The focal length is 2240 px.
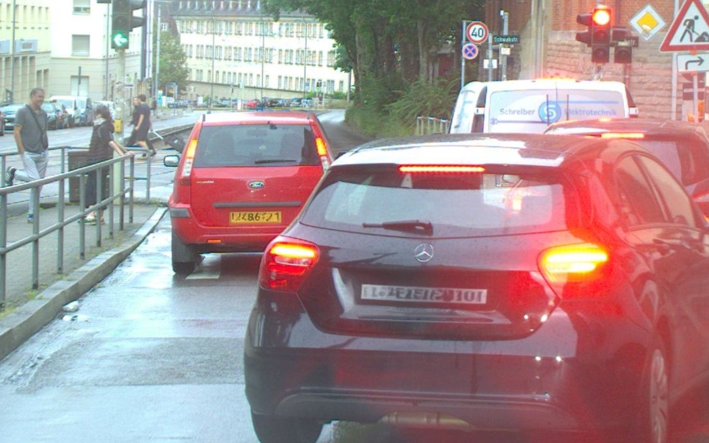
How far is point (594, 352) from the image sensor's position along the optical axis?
29.5ft

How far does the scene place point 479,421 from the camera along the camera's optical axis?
9.00 m

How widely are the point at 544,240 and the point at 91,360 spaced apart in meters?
5.45

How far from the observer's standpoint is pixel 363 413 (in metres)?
9.18

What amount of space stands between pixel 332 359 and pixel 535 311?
85 cm

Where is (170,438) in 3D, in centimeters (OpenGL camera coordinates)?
(-86, -101, -1047)

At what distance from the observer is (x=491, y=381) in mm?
8969

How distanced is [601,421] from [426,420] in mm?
754

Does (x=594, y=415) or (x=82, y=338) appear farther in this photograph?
(x=82, y=338)

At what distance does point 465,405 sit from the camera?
9.02m

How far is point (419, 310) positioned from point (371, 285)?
28cm

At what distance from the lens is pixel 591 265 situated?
29.6 ft

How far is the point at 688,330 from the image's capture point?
29.5 ft

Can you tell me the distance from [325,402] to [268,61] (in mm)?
1442

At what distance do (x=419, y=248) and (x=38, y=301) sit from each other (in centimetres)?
821

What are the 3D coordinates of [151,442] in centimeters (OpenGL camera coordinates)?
(-92, -99, -1014)

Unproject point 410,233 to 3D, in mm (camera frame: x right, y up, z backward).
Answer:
(227, -47, -9119)

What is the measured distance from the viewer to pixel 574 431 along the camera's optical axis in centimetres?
894

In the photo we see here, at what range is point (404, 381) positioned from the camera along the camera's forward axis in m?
9.09

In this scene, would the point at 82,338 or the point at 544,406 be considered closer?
the point at 544,406
